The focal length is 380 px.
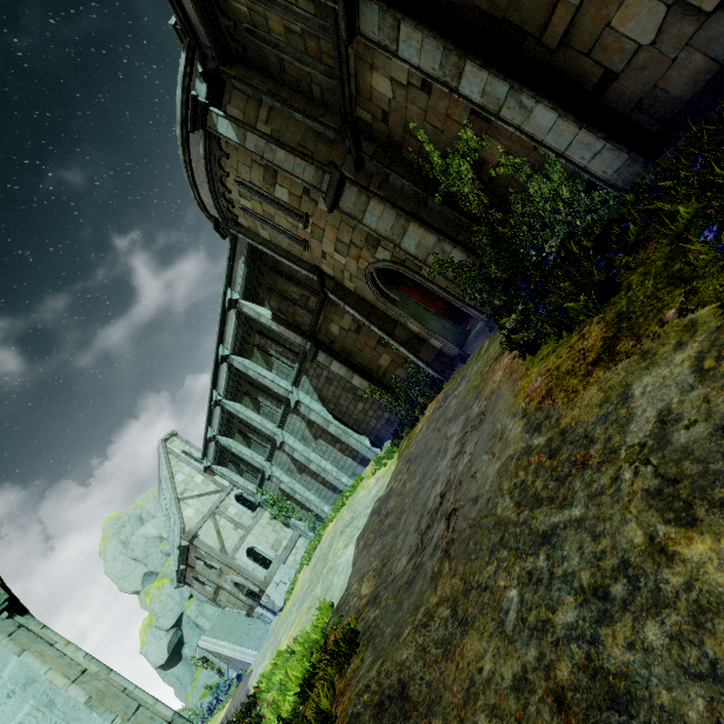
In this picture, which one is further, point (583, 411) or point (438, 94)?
point (438, 94)

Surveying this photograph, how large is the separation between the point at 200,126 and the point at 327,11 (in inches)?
205

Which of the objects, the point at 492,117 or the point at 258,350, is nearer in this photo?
the point at 492,117

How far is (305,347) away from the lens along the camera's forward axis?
56.3 ft

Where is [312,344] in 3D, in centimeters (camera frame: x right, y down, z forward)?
(-220, -78, 1667)

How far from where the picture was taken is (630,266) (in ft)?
13.4

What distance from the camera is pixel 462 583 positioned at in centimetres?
387

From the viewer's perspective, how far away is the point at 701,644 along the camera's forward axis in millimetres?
1701

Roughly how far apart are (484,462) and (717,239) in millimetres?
3407

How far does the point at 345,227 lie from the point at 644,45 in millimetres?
7367

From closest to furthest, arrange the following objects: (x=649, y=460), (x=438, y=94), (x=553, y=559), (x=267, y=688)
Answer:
(x=649, y=460) → (x=553, y=559) → (x=438, y=94) → (x=267, y=688)

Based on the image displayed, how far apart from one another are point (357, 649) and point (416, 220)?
8300 millimetres

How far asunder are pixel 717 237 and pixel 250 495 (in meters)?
28.3

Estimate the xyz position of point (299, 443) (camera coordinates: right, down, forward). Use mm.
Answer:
(-3570, 4628, 21526)

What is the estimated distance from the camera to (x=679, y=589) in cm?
188

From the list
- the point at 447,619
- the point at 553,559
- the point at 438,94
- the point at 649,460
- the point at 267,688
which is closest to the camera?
the point at 649,460

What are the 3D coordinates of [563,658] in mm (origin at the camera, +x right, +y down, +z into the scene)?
(1224, 1806, 2280)

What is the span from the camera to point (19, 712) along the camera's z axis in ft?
15.9

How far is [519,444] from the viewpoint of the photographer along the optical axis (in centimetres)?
438

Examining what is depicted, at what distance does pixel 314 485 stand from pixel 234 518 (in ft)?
22.5

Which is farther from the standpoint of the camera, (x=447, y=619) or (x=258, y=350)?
(x=258, y=350)

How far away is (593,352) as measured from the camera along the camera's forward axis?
12.8 ft

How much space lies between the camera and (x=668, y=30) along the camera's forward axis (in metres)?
4.16
